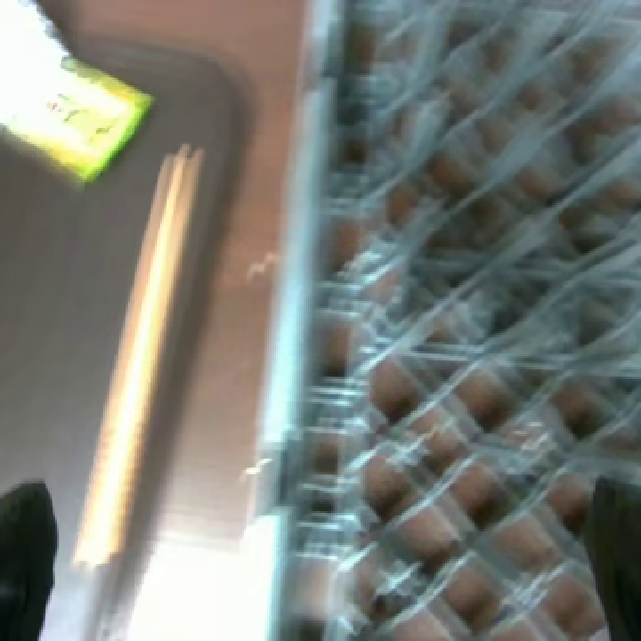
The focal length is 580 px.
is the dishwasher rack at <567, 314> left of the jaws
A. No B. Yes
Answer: A.
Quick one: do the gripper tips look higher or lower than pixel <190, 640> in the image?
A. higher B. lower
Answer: A.
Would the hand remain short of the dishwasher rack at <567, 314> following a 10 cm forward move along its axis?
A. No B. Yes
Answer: B.
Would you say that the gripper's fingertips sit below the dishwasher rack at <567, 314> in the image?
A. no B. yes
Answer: B.
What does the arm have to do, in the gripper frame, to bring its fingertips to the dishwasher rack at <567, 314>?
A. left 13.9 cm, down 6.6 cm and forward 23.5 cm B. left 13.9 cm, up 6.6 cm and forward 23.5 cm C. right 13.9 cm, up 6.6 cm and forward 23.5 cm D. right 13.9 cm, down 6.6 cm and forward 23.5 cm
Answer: D.
